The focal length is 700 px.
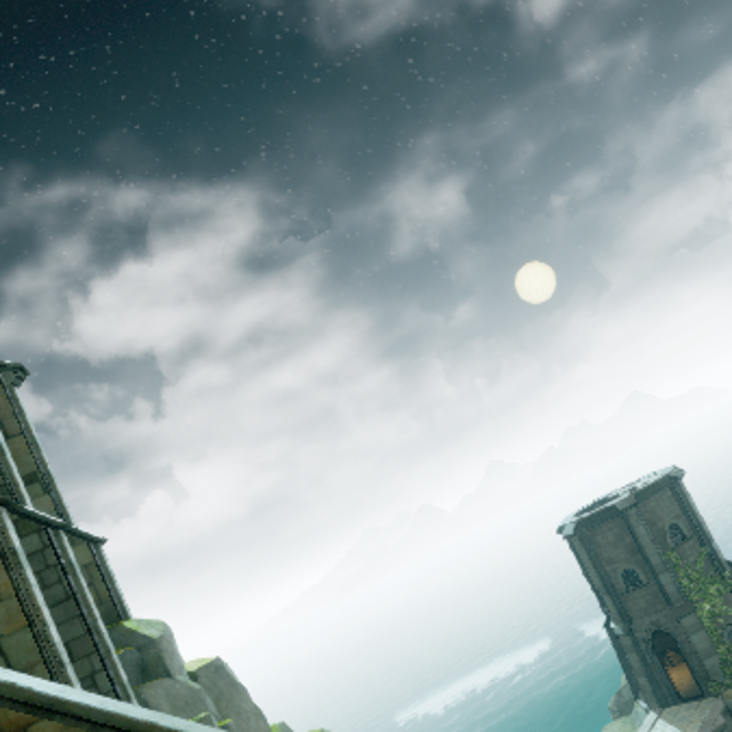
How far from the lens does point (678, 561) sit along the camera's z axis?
30.7 metres

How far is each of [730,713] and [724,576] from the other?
20.6 ft

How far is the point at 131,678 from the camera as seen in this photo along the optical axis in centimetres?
2050

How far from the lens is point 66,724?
33.0 ft

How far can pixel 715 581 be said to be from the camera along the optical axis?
99.8 feet

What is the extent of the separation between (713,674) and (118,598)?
82.6ft

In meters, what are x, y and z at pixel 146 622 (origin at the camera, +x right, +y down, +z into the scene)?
(-6.69, 8.24, 22.47)

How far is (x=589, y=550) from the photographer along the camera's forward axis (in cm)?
3268

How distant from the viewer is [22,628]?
562 inches

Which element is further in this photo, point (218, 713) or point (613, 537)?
point (613, 537)

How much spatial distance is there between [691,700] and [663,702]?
1.33 m

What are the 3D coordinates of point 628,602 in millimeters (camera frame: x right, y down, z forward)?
(13005, 11759, 31708)

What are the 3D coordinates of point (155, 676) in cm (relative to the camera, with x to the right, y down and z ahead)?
(-606, 937, 2101)

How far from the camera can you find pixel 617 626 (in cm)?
3221

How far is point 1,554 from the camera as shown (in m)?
14.6

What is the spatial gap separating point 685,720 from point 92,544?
83.5 feet

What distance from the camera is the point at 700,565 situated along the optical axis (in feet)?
100

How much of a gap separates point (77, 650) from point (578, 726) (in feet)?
229

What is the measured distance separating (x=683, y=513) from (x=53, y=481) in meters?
27.1
